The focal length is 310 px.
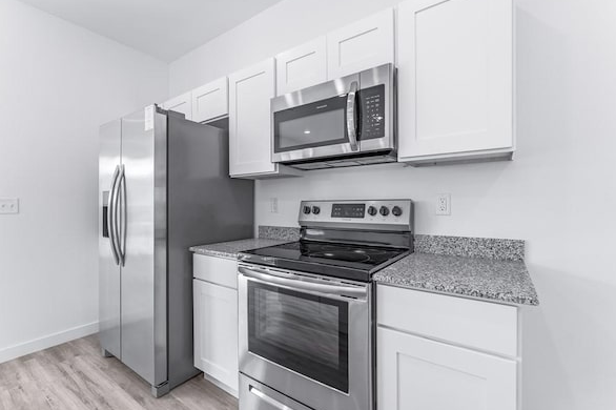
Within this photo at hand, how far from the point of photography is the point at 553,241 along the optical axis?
148 centimetres

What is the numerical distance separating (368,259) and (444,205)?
57cm

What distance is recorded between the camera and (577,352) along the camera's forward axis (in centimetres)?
143

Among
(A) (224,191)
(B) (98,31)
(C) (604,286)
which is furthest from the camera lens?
(B) (98,31)

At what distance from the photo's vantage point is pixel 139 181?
2014 mm

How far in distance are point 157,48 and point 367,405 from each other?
3654 mm

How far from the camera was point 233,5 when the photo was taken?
2.59 meters

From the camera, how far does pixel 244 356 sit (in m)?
1.72

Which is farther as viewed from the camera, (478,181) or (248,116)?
(248,116)

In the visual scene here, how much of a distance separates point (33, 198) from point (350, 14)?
2.86 metres

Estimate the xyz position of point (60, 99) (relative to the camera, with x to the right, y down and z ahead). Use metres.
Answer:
(-2.17, -0.92, 2.68)

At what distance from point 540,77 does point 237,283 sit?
75.1 inches

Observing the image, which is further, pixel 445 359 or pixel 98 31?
pixel 98 31

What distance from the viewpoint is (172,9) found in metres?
2.62

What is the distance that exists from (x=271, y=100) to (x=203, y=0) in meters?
1.29

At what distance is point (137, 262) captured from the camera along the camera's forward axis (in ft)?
6.66

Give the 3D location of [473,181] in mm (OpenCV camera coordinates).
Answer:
(880, -125, 1669)

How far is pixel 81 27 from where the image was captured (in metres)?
2.82

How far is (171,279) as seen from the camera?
1.98 m

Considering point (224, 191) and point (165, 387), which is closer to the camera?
point (165, 387)

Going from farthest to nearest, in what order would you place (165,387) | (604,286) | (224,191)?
(224,191)
(165,387)
(604,286)

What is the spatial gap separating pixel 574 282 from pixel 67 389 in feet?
9.73

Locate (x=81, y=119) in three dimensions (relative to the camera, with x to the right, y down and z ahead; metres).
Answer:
(-2.08, -0.78, 2.80)
